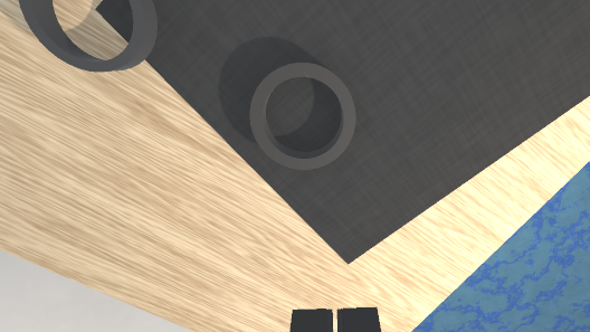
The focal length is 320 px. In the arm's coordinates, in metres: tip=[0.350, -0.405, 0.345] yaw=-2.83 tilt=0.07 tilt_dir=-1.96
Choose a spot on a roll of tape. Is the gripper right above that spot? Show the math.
Roll of tape: at (278, 148)
Spot straight below the gripper: (319, 137)
Offset right in the image ≈ -0.040 m
Offset up in the image ≈ -0.005 m
Image right, in the arm's axes = (cos(yaw), sin(yaw)) = (cos(-2.83), sin(-2.83)) = (-0.952, -0.307)
Image up, in the arm's axes = (-sin(yaw), cos(yaw)) = (0.307, -0.952)
Move = offset right × image right + offset up × image up = -0.040 × (-0.952, -0.307) + (-0.005) × (0.307, -0.952) = (0.037, 0.017) m
Target = tip + move = (0.350, -0.405) + (0.037, 0.017) = (0.387, -0.388) m
Length of the move = √(0.037² + 0.017²) = 0.041 m
Lined up (within 0.02 m)? 0.041 ≥ 0.02, so no
